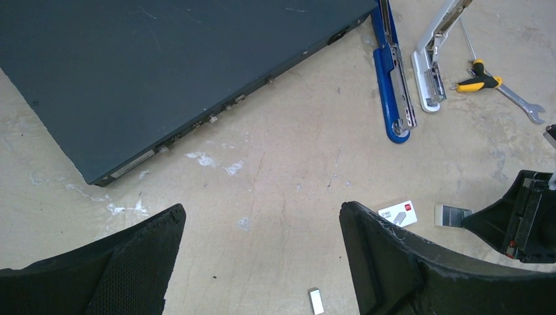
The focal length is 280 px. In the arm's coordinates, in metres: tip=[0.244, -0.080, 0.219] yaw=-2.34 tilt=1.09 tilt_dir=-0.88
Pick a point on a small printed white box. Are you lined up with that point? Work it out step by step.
Small printed white box: at (398, 213)
Going straight down, the gripper lands at: (236, 221)
Offset right in the image ≈ 0.214 m
Offset up in the image ≈ 0.013 m
Image right, in the arm's axes = (cos(yaw), sin(yaw)) = (cos(-2.34), sin(-2.34)) = (-0.696, -0.718)
Image up, in the arm's axes = (-sin(yaw), cos(yaw)) = (0.718, -0.696)
Move = offset right * image right + offset up * image up = 0.214 * (-0.696, -0.718) + 0.013 * (0.718, -0.696) = (-0.140, -0.163) m
Target = tip + move = (0.244, -0.080) + (-0.140, -0.163) = (0.104, -0.243) m
Distance to move = sqrt((-0.140)^2 + (-0.163)^2) = 0.215 m
Lined up (within 0.02 m)? 0.215 >= 0.02, so no
